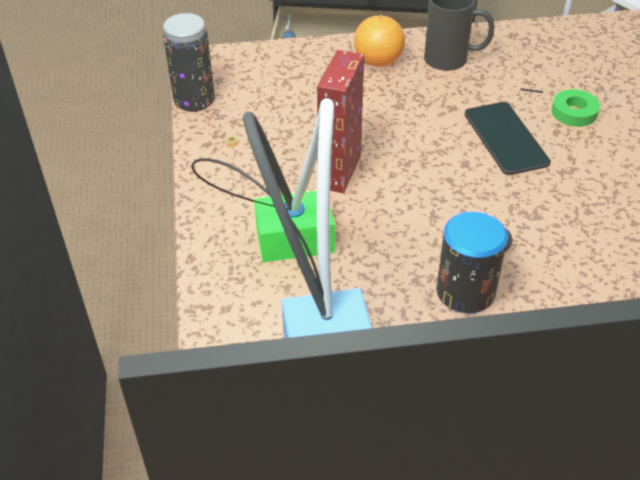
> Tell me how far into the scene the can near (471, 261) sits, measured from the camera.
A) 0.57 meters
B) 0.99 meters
B)
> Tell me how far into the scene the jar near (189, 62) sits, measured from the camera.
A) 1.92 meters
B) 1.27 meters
B)
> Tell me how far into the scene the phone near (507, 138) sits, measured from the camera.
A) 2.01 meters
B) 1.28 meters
B)
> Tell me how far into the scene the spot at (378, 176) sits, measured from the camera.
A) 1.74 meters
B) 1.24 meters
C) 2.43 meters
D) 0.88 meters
B)
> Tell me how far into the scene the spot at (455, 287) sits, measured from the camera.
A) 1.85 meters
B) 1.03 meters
B)
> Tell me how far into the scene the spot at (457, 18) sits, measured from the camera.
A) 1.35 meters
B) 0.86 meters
A)
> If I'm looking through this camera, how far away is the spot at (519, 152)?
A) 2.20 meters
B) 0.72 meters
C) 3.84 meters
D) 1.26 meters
D)
